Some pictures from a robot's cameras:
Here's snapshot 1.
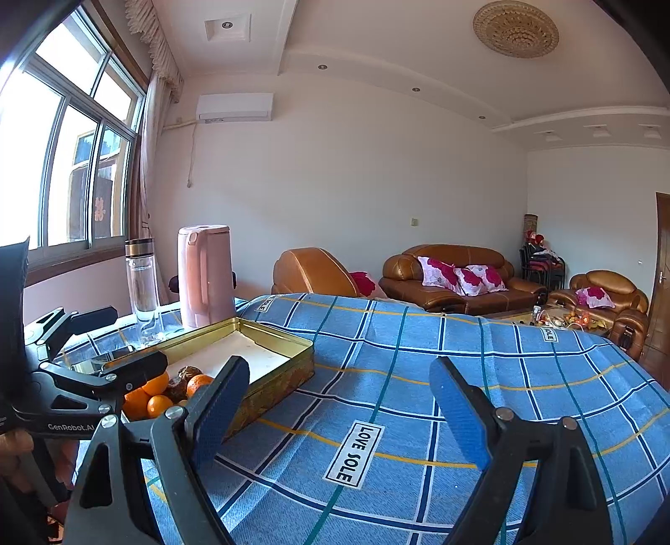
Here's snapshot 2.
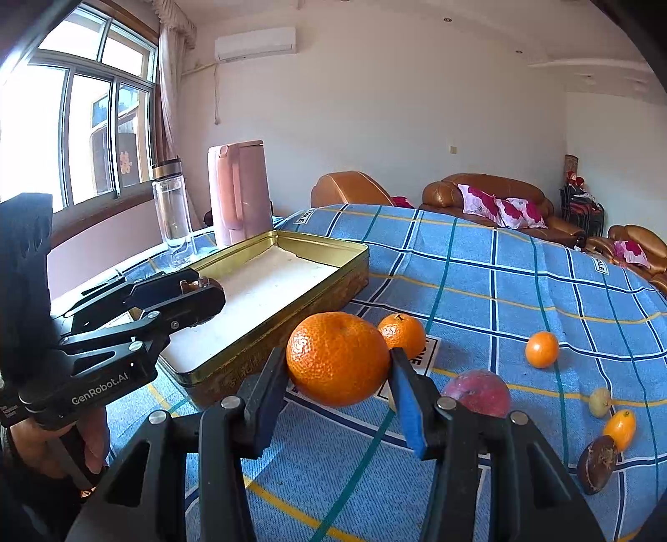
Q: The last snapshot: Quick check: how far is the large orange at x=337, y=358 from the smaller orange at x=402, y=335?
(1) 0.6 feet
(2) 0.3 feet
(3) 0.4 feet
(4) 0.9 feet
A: 3
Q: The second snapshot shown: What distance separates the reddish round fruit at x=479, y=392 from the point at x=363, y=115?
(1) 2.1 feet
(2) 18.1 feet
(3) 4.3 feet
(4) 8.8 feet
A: 4
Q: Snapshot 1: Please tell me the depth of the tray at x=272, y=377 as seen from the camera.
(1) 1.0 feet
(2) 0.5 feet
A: 1
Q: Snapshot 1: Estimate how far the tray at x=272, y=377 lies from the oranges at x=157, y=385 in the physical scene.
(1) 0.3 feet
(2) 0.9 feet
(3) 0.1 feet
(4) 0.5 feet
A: 4
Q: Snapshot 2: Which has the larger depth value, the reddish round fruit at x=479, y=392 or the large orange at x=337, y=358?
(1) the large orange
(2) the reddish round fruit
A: 2
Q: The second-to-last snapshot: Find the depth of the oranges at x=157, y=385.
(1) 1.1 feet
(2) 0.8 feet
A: 2
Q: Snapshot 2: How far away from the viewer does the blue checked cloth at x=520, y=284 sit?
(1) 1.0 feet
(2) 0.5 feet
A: 1
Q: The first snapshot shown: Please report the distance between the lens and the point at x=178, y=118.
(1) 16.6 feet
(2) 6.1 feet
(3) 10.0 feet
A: 2
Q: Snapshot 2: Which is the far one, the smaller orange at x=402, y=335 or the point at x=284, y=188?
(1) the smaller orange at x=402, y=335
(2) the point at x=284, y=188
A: 2
